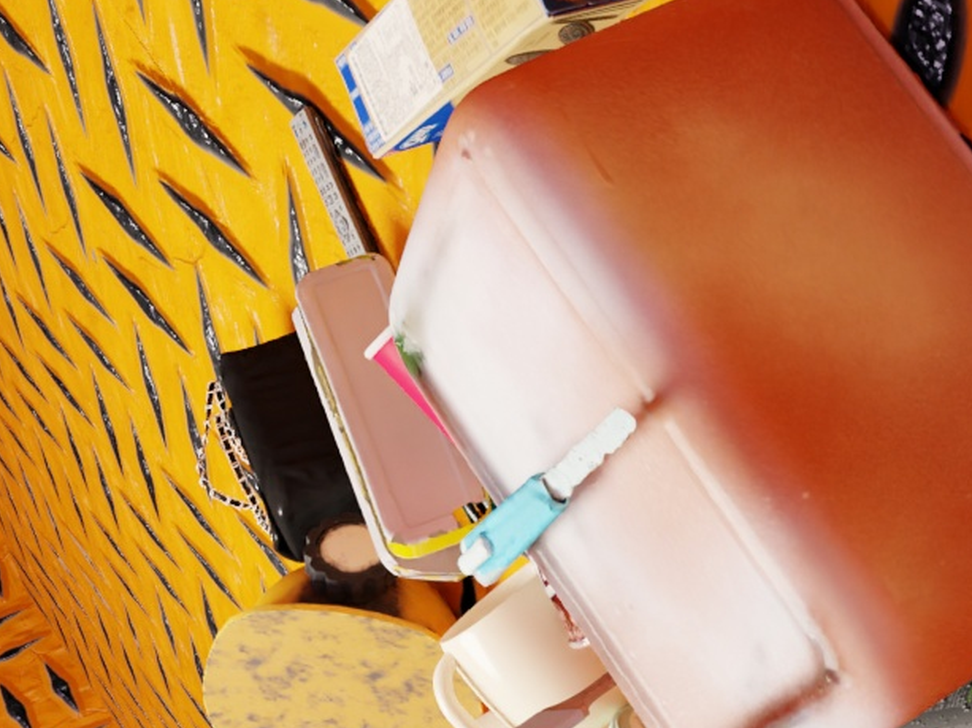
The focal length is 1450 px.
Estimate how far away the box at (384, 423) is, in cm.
83.9
